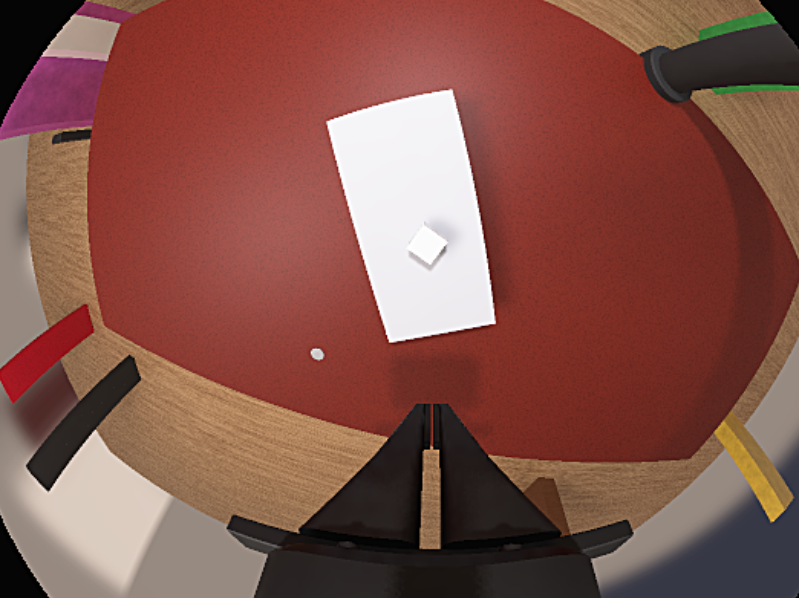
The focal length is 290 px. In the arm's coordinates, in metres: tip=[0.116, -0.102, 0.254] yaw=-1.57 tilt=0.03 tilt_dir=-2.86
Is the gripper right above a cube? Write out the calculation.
Cube: at (427, 242)
Where the gripper would land: (431, 263)
Gap right in the image ≈ -0.003 m
Gap up in the image ≈ 0.028 m
Image right, in the arm's axes = (cos(yaw), sin(yaw)) = (cos(-1.57), sin(-1.57)) = (0.001, -1.000)
Image up, in the arm's axes = (-sin(yaw), cos(yaw)) = (1.000, 0.001)
Move = gap right · image right + gap up · image up = -0.003 · (0.001, -1.000) + 0.028 · (1.000, 0.001) = (0.028, 0.003) m
Target = tip + move = (0.116, -0.102) + (0.028, 0.003) = (0.144, -0.099) m
Distance to move = √(0.028² + 0.003²) = 0.028 m
Lined up (within 0.02 m)? 0.028 ≥ 0.02, so no
